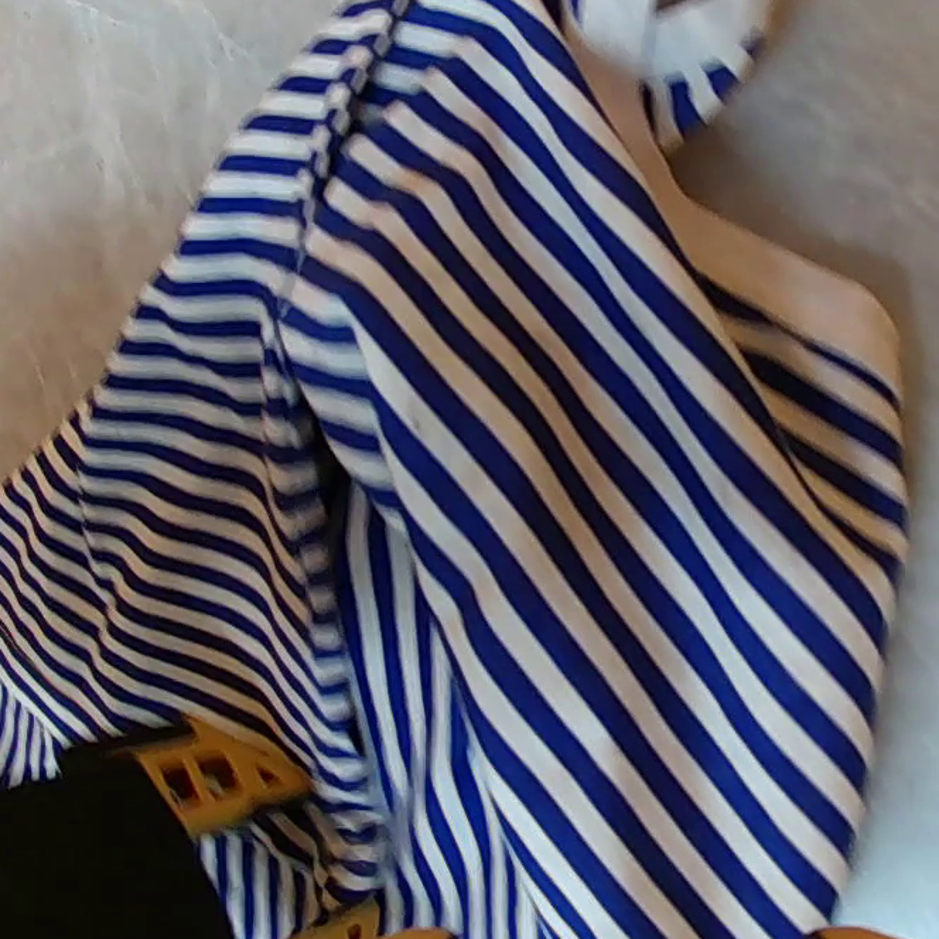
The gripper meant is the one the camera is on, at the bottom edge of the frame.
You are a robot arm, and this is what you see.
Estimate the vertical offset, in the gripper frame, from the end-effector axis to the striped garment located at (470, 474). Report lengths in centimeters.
up by 1.3
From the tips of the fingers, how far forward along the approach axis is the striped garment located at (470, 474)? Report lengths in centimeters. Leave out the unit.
7.7
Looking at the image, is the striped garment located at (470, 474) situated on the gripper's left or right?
left
